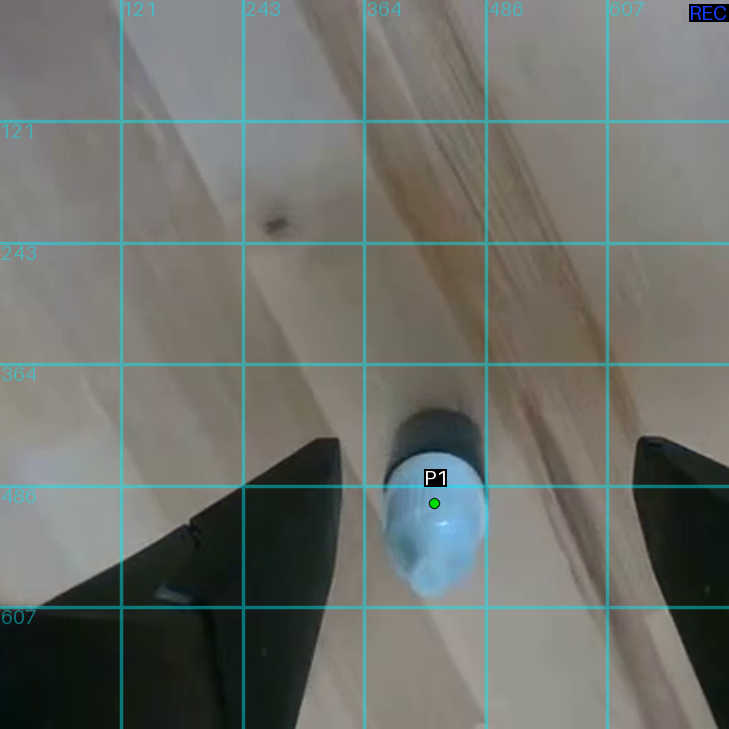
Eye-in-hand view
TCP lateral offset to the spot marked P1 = Left: 0.011 m.
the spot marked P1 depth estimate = 0.101 m.
